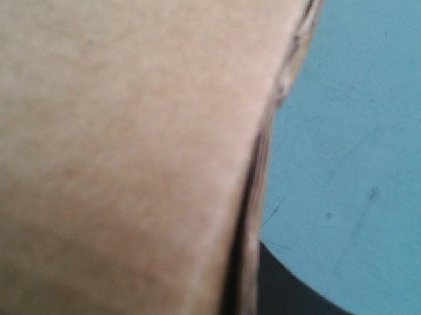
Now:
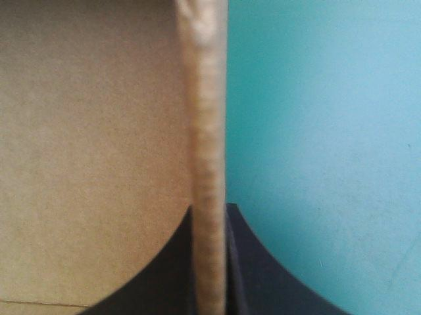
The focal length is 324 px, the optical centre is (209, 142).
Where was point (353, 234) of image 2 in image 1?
[300, 115]
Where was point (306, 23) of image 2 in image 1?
out of view
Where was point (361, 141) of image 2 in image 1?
[333, 14]
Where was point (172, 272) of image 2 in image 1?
on the gripper
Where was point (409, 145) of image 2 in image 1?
[385, 32]
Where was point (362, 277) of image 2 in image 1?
[300, 166]
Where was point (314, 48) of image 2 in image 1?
out of view
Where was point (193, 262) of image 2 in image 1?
on the gripper
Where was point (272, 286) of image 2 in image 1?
on the gripper
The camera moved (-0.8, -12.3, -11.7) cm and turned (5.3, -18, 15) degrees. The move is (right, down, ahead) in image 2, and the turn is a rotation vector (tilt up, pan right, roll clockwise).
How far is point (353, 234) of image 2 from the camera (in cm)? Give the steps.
Same point in image 1: (300, 115)
Lens distortion: small
With the camera's turn undone = (300, 115) rotated by (-5.3, 18, -15) degrees = (414, 103)
Shift in y = 103 - 234 = -131 px
Pixels from centre = 103 - 142 = -39 px
Depth = (focal length * move down - pixels from centre * move ahead) / shift = (324 * (-12.3) - (-39) * (-11.7)) / (-131) = (-3985.2 - 456.3) / (-131) = -4441.5 / (-131) = 33.9 cm
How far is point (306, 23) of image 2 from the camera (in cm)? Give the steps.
Same point in image 1: out of view, so can't triangulate
Depth ≈ 46.1 cm
